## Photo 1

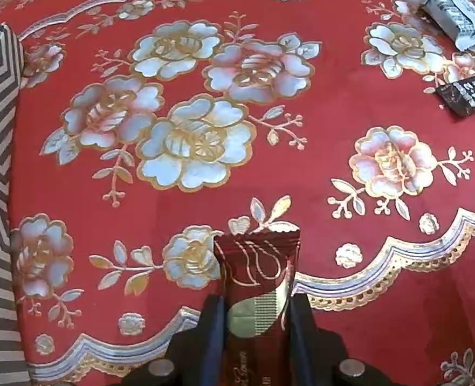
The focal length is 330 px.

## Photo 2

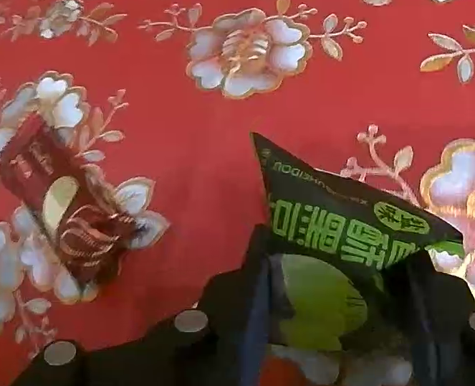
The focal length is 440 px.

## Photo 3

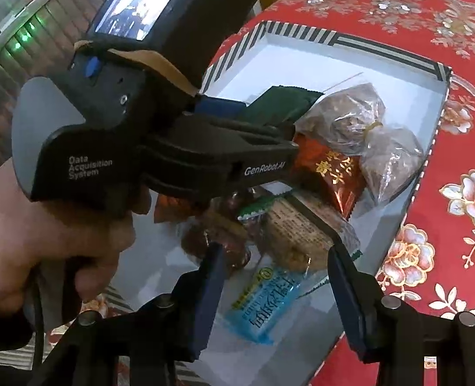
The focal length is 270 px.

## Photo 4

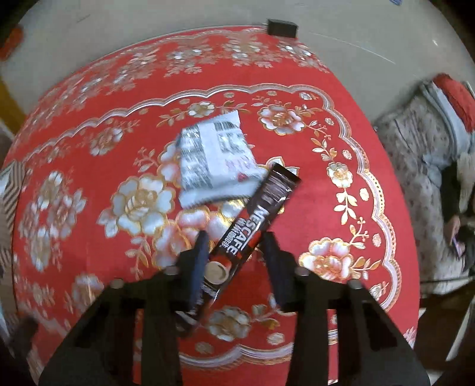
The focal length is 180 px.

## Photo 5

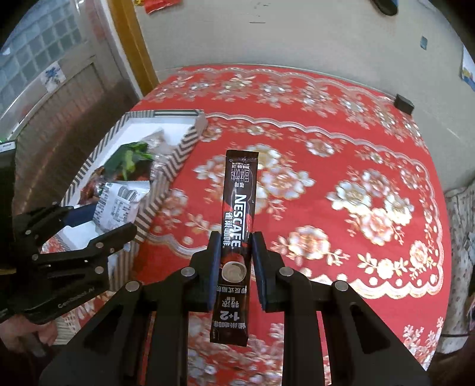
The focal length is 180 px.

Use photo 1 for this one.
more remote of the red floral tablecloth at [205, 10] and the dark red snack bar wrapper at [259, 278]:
the red floral tablecloth
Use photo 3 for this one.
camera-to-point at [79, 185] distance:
2.6 inches
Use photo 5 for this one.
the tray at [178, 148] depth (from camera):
10.3 inches
